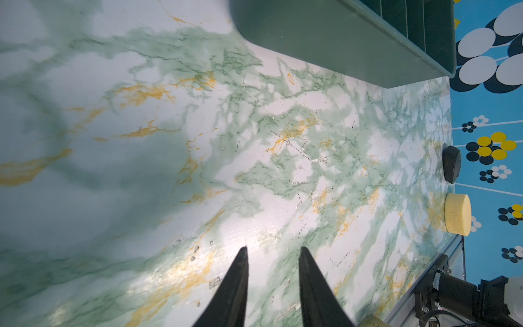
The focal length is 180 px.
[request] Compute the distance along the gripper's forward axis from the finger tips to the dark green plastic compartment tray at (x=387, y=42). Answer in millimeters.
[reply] 113 mm from the fingertips.
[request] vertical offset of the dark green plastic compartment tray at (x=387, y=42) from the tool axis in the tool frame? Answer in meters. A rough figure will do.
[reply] Shift 0.10 m up.
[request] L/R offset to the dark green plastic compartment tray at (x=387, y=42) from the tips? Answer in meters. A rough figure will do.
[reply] 0.10 m to the right, roughly.
